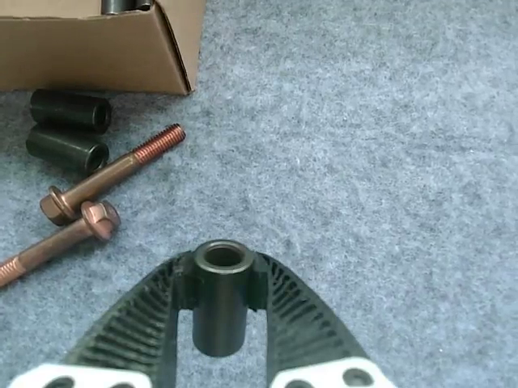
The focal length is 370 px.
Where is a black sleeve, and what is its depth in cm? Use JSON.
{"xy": [220, 298], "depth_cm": 10.7}
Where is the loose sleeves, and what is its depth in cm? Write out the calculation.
Pixel: (71, 110)
Edge pixels: (68, 125), (73, 93)
Size in pixels = √((73 - 68)² + (125 - 93)²) = 32 px
True size ≈ 1.6 cm
Distance = focal length · true size / size in pixels = 370 · 1.6 / 32 = 18.5 cm
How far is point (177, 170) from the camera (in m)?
0.186
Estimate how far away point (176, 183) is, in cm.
18.4
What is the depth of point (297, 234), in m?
0.175
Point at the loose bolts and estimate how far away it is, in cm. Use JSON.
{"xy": [113, 174], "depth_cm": 17.6}
